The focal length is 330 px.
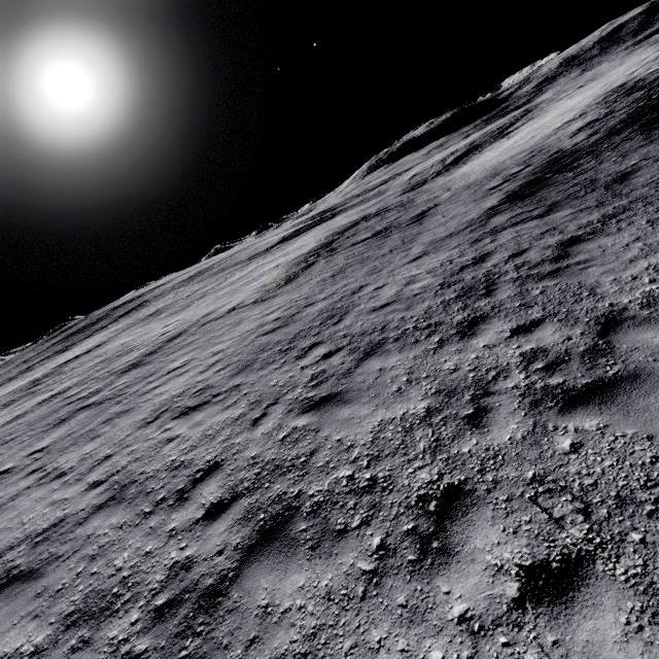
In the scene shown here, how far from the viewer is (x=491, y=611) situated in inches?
104

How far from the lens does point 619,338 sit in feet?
15.5

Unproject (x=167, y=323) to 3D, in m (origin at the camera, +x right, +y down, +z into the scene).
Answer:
(-12.49, -0.44, 25.38)

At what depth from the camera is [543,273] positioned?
743 centimetres

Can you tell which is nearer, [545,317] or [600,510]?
[600,510]

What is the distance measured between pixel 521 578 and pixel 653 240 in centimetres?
757

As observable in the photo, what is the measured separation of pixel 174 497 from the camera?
18.1 feet

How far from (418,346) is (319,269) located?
472 inches

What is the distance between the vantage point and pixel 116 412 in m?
11.0

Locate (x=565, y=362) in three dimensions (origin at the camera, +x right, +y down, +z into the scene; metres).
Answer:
(3.37, 0.48, 4.70)

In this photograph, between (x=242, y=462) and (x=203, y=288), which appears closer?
(x=242, y=462)

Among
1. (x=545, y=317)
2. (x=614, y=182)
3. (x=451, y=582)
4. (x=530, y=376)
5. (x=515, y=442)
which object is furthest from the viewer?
(x=614, y=182)

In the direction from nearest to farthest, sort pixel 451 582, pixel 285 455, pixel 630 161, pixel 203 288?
pixel 451 582 < pixel 285 455 < pixel 630 161 < pixel 203 288

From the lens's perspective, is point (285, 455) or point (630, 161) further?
point (630, 161)

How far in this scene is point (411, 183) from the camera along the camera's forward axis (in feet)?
124

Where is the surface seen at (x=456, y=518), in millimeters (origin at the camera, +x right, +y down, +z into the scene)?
(1307, 1942, 3387)

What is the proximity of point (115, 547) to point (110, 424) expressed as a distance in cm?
619

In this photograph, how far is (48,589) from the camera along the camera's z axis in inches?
191

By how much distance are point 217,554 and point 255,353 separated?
6.51 m

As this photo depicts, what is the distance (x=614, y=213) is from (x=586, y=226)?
0.77m

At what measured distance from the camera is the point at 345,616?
3.02 m

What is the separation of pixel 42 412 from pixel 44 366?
31.8 metres

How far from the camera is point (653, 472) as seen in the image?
3.05m
